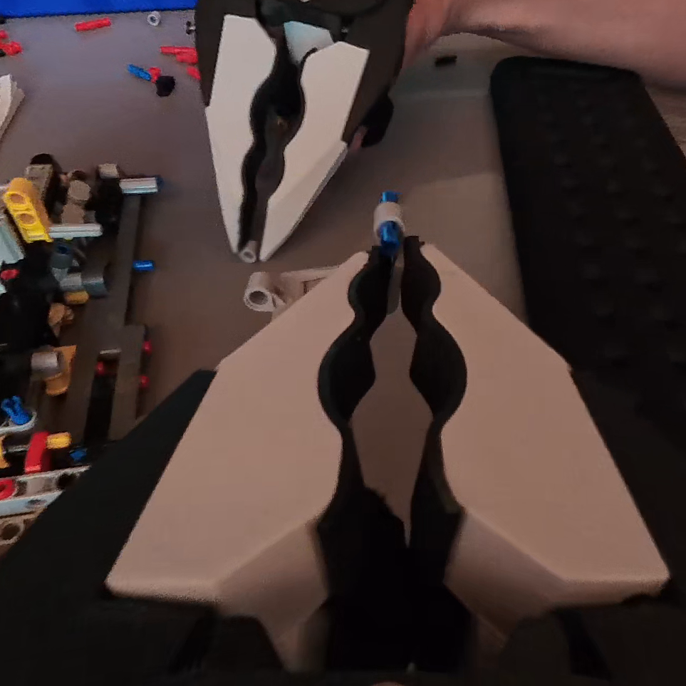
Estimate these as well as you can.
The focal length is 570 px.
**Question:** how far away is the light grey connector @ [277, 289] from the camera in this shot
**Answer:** 154 millimetres

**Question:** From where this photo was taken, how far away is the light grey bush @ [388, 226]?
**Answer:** 130 millimetres

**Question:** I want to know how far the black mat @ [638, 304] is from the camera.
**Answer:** 222 millimetres

